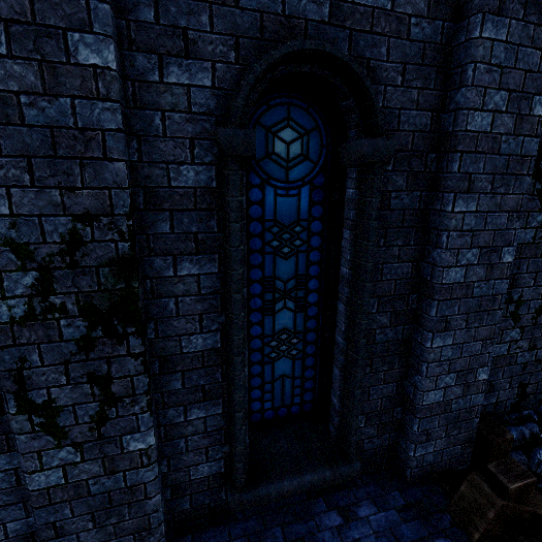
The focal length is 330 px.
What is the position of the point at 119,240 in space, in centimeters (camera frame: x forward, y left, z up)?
(248, 109, 23)

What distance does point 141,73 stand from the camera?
2467 millimetres

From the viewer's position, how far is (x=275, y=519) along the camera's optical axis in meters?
3.72

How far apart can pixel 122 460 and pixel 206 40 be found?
138 inches

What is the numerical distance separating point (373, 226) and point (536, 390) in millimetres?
4132

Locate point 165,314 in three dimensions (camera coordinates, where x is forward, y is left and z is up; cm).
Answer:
(301, 92, -38)

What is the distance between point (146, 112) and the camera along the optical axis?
2.54 metres

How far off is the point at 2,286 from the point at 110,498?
6.78ft

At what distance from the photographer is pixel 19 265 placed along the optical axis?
238 cm

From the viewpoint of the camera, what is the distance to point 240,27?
99.4 inches

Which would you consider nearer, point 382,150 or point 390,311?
point 382,150

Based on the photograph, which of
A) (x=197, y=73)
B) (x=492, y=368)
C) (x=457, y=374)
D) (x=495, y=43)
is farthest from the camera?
(x=492, y=368)

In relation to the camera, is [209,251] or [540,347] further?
[540,347]

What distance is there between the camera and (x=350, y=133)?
3030 mm

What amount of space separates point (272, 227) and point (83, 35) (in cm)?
206

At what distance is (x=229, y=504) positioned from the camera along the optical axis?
3404mm

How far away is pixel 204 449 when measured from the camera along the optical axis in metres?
3.51

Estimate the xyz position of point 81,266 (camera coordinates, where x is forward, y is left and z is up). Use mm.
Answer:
(2468, 1350, 33)

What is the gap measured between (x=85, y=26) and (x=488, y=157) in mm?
3404

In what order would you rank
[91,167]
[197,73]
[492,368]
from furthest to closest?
1. [492,368]
2. [197,73]
3. [91,167]

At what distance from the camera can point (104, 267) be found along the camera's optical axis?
2509mm

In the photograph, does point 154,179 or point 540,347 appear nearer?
point 154,179

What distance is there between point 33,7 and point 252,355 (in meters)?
3.33
